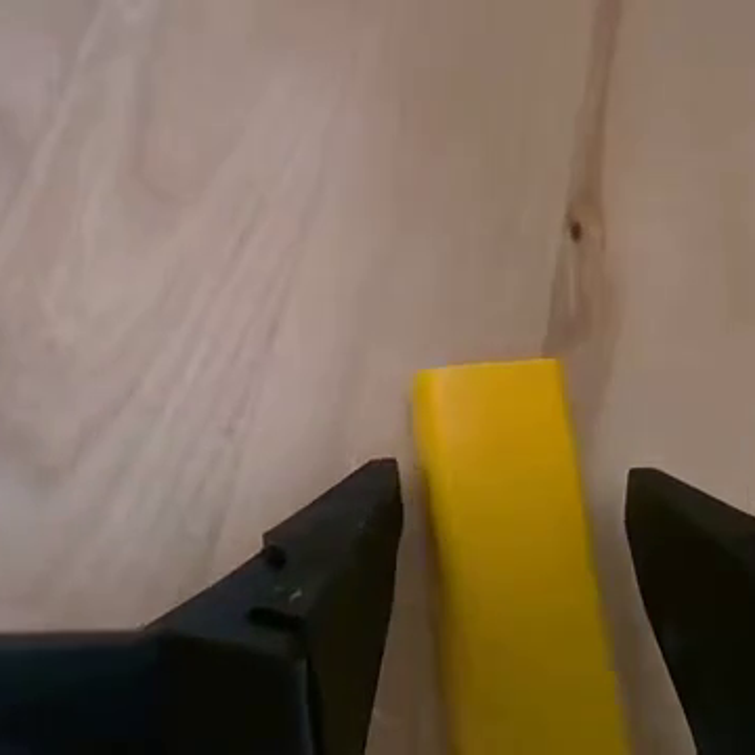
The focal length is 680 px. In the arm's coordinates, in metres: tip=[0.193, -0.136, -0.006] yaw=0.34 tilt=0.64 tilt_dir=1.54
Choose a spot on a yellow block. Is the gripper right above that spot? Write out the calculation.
Yellow block: at (498, 548)
Going straight down, the gripper lands at: (515, 502)
Gap right in the image ≈ -0.004 m
Gap up in the image ≈ -0.007 m
Image right, in the arm's axes = (cos(yaw), sin(yaw)) = (cos(0.34), sin(0.34)) = (0.943, 0.333)
Image up, in the arm's axes = (-sin(yaw), cos(yaw)) = (-0.333, 0.943)
Move = gap right × image right + gap up × image up = -0.004 × (0.943, 0.333) + (-0.007) × (-0.333, 0.943) = (-0.001, -0.008) m
Target = tip + move = (0.193, -0.136) + (-0.001, -0.008) = (0.192, -0.144) m
Length of the move = √((-0.001)² + (-0.008)²) = 0.008 m
Lined up (within 0.02 m)? 0.008 < 0.02, so yes
